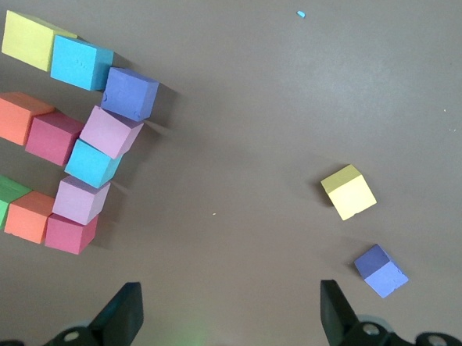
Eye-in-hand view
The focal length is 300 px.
| wrist image vertical delta from the gripper axis to the pink block at pixel (110, 132) | 8.9 cm up |
| fingertips → the blue block at pixel (129, 95) | 37.2 cm |
| gripper tip distance to the blue foam cube at pixel (82, 63) | 41.6 cm |
| the pink block at pixel (110, 132) ahead of fingertips along the approach axis | 31.1 cm |
| the pink block at pixel (110, 132) lateral offset from jaws | 20.2 cm left |
